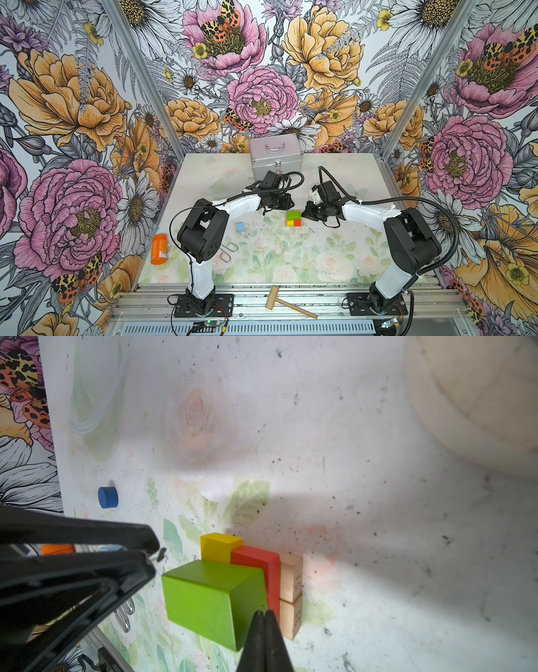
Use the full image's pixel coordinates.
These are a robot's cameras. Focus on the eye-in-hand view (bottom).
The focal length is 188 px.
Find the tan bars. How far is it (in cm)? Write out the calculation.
Pixel: (290, 580)
Opposite edges: (280, 578), (302, 578)
Size in the image = 302 - 280 = 22 px
Physical size ≈ 1.5 cm
Depth = focal length * physical size / size in the image = 188 * 1.5 / 22 = 12.8 cm
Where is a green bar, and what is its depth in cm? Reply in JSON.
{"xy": [204, 597], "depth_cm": 9.8}
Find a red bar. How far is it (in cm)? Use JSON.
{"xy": [255, 559], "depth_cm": 11.4}
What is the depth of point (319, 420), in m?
0.112
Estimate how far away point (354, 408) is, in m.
0.101
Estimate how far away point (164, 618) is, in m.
0.250
